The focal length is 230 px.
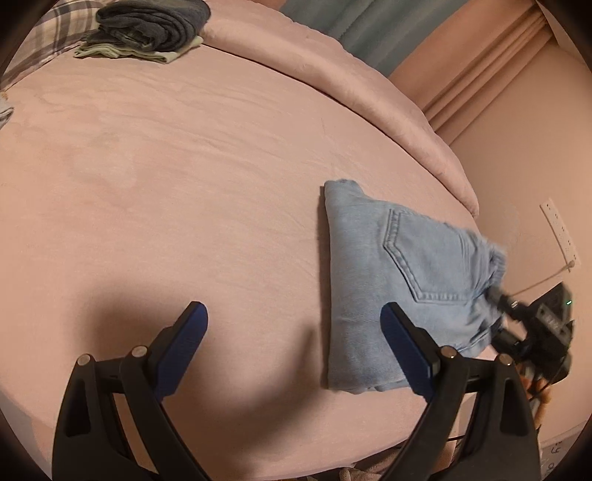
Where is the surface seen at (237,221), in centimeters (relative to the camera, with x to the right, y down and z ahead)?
(-4.3, -1.5, 16.4)

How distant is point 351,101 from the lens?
0.453m

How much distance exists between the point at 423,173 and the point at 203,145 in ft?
1.915

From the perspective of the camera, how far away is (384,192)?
1.122 ft

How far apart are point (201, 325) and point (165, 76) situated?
33.1 centimetres

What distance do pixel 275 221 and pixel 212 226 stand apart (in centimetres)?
5.5

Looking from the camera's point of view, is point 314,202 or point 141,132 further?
point 314,202

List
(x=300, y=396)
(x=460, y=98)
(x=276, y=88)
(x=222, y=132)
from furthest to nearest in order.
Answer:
(x=460, y=98), (x=276, y=88), (x=222, y=132), (x=300, y=396)

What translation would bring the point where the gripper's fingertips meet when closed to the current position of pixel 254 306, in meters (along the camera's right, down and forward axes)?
(-0.025, 0.005, 0.006)

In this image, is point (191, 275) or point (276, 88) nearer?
point (191, 275)

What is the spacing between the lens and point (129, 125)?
5.91 inches

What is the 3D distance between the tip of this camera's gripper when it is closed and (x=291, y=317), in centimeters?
2.2

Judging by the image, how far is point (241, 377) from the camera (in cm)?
10.8

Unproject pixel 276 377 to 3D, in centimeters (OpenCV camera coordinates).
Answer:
(-1.1, 8.1, 11.8)

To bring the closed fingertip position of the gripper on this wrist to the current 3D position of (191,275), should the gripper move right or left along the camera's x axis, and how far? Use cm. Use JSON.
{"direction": "left", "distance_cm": 6.2}

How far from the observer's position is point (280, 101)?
32.5 centimetres

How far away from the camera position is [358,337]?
0.138 meters

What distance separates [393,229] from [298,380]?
145 mm

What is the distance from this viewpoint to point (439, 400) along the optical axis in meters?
0.042

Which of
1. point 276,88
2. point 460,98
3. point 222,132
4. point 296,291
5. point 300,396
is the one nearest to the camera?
point 300,396

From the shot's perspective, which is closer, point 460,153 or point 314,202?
point 314,202

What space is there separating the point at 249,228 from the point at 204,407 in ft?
0.412

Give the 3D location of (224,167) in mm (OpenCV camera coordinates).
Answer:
(-63, -67, 188)

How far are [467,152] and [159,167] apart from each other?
1.746 meters

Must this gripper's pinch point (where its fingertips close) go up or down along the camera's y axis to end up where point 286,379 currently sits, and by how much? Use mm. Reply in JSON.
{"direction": "down", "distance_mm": 48}

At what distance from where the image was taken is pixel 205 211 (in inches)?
6.02

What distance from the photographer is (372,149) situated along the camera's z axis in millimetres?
408
